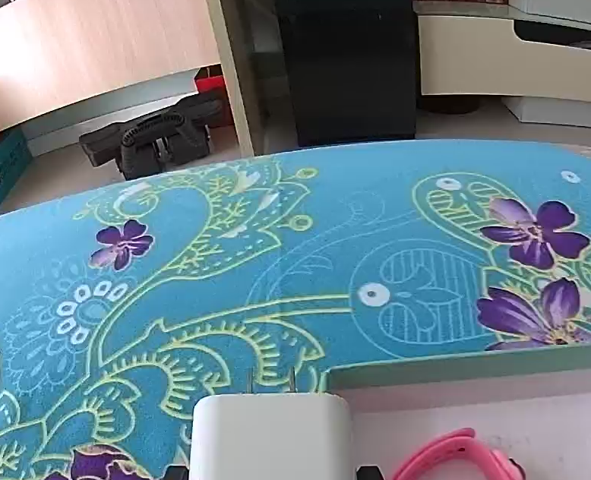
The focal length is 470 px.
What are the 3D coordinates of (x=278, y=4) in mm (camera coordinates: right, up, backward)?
(-31, 570, -1016)

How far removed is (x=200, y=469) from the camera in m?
0.097

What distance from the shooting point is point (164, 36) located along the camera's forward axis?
1.208 metres

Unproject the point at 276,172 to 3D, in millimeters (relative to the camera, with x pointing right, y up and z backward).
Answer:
(-12, 46, -312)

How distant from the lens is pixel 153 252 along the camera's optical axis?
268 millimetres

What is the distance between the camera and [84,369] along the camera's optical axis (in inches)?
8.34

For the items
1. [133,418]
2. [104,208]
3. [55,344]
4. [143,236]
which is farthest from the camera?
[104,208]

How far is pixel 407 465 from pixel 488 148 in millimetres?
246

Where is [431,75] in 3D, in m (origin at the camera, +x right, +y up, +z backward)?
(0.355, 0.453, -1.156)

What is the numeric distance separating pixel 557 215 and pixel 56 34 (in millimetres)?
1368

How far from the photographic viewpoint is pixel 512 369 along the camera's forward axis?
16.1 cm

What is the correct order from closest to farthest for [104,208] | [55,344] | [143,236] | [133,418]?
[133,418] → [55,344] → [143,236] → [104,208]

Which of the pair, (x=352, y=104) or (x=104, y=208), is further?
(x=352, y=104)

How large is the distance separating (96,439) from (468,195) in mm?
246

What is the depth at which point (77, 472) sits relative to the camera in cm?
17.1

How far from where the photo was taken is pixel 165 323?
0.743 ft

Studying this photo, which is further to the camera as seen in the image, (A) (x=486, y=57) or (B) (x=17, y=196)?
(B) (x=17, y=196)

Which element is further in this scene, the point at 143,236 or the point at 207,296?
the point at 143,236

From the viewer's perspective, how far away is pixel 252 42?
1.296 meters

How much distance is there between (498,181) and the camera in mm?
281

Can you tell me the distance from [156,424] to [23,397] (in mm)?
83

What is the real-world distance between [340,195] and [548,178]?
0.142 meters
